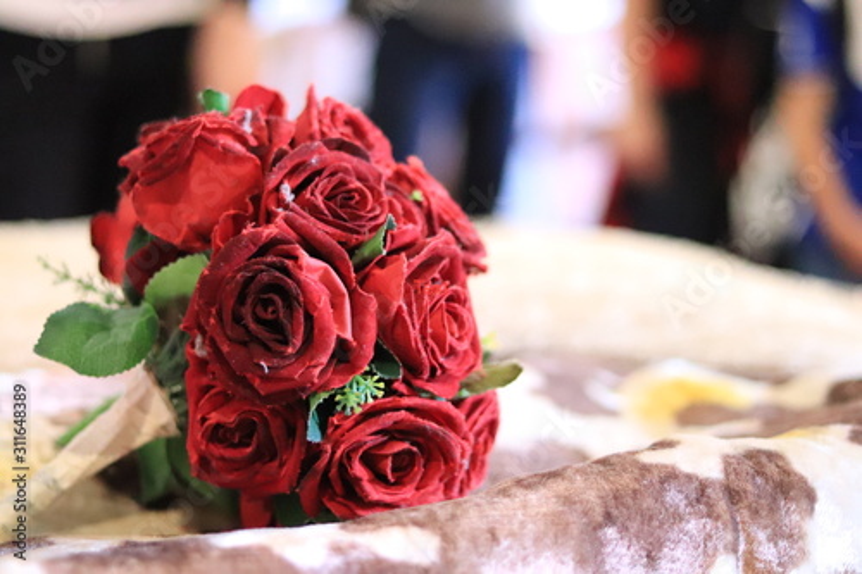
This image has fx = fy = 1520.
Prompt: The red rose at pixel [281, 311] is less than 30 cm from camera, true?
Response: No

Prompt: How far away does the green leaf at pixel [99, 338] sit from the point where this was shot, in centimetres? Round it. Reply in plain English.
Response: I'd estimate 70 cm.

Prompt: What is the direct line distance between the surface at [192, 252] and the bouquet of red roses at pixel [292, 314], in centimetres? Round it. Reply in plain English.
Response: It's about 9 cm.

Prompt: What's the camera depth reading for the surface at [359, 354], in centimetres? Round it. Reply in plain English.
Response: 65 cm from the camera.

